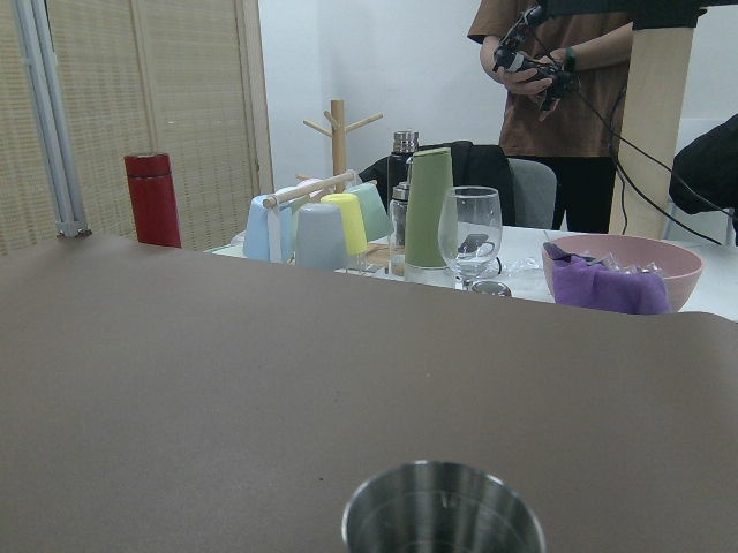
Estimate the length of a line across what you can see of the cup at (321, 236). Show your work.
True span ~ 6.4 cm
Edges: (296, 236), (344, 236)
Span in pixels = 344 - 296 = 48 px
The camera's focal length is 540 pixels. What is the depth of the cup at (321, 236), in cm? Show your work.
Depth = focal length * true span / span in pixels = 540 * 6.4 / 48 = 72.0 cm
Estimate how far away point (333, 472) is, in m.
0.315
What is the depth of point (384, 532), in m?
0.271
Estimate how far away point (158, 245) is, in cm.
77.2
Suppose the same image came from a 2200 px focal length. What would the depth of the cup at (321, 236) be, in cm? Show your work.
Depth = focal length * true span / span in pixels = 2200 * 6.4 / 48 = 293.3 cm
